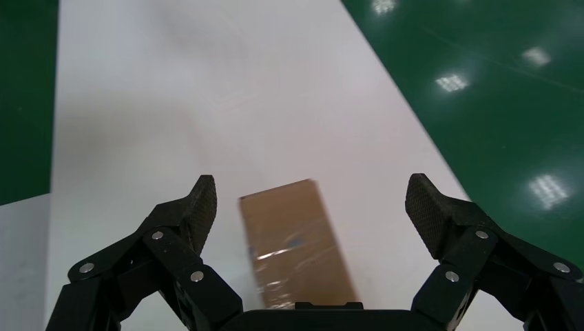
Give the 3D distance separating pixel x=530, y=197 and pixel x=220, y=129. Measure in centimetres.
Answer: About 127.3 cm apart.
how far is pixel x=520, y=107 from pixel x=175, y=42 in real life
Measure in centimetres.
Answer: 149.8 cm
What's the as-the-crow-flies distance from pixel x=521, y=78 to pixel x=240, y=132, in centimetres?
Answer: Approximately 158.0 cm.
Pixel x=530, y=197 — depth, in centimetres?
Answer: About 117.3 cm.
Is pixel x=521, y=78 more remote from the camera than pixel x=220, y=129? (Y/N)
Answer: Y.
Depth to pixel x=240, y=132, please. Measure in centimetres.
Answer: 47.5 cm.
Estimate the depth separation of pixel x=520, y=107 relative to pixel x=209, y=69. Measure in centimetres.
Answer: by 83.1 cm
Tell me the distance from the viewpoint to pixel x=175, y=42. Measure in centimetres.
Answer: 55.7 cm from the camera.
